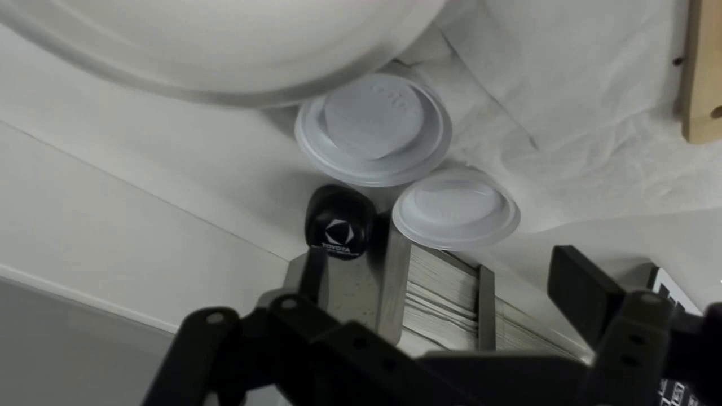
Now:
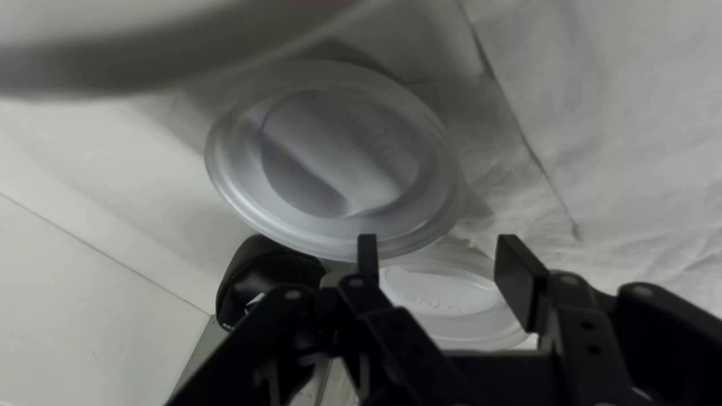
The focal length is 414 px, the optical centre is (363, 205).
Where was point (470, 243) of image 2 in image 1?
[467, 163]
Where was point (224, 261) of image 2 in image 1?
[299, 211]
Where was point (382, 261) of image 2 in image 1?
[408, 188]
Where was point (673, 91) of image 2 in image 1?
[559, 46]
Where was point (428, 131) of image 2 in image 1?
[425, 93]
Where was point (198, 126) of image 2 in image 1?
[280, 115]
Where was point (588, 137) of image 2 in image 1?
[521, 80]
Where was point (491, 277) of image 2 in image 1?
[487, 184]
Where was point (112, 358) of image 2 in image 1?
[230, 293]
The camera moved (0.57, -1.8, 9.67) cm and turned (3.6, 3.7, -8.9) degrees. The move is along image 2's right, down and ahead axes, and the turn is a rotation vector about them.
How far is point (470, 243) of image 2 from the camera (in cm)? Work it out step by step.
Match in image 1: (467, 163)
Lens distortion: small
Without the rotation = (467, 163) rotated by (-3.6, -3.7, 8.9) degrees = (442, 204)
Disparity in y = 204 - 243 = -39 px
Pixels from centre = 204 - 205 = -1 px
Depth = (focal length * move down - pixels from centre * move ahead) / disparity = (414 * (-1.8) - (-1) * 9.67) / (-39) = (-745.2 - (-9.67)) / (-39) = -735.53 / (-39) = 18.9 cm
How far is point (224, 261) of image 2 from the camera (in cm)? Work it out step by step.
Match in image 1: (299, 211)
Lens distortion: small
Without the rotation = (299, 211) rotated by (-3.6, -3.7, 8.9) degrees = (269, 225)
Disparity in x = 269 - 224 = 45 px
Pixels from centre = 269 - 363 = -94 px
Depth = (focal length * move right - pixels from centre * move ahead) / disparity = (414 * 0.57 - (-94) * 9.67) / 45 = (235.98 - (-908.98)) / 45 = 1144.96 / 45 = 25.4 cm
